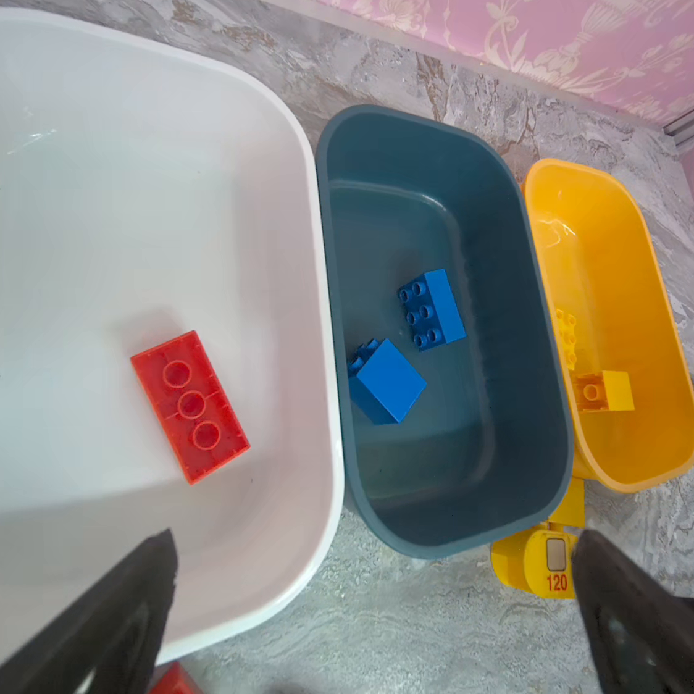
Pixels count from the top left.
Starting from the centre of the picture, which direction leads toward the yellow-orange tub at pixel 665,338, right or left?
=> right
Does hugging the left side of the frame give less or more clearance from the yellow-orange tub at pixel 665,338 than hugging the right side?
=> more
